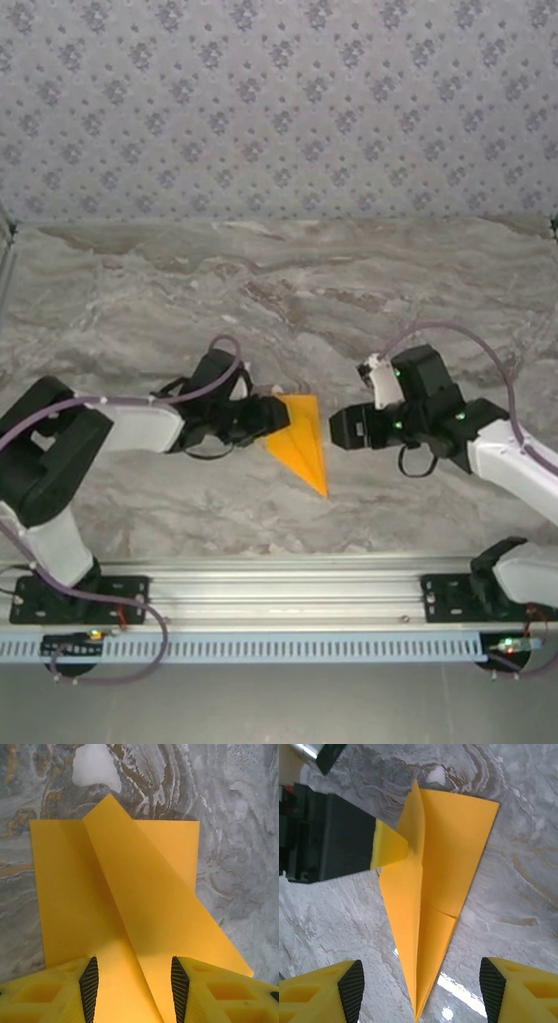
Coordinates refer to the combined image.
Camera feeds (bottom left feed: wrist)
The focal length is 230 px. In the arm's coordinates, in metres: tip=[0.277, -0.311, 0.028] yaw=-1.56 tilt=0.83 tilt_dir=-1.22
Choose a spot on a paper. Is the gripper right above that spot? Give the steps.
Paper: at (116, 890)
Going straight down, the gripper lands at: (111, 957)
Error right in the picture ≈ 0.003 m
Error up in the picture ≈ 0.030 m
Picture right, in the arm's axes = (cos(yaw), sin(yaw)) = (cos(-1.56), sin(-1.56)) = (0.011, -1.000)
Picture up, in the arm's axes = (-sin(yaw), cos(yaw)) = (1.000, 0.011)
Move = error right * picture right + error up * picture up = 0.003 * (0.011, -1.000) + 0.030 * (1.000, 0.011) = (0.030, -0.003) m
Target = tip + move = (0.277, -0.311) + (0.030, -0.003) = (0.307, -0.314) m
Length of the move = sqrt(0.030^2 + (-0.003)^2) = 0.030 m
Lined up (within 0.02 m)? 0.030 >= 0.02, so no
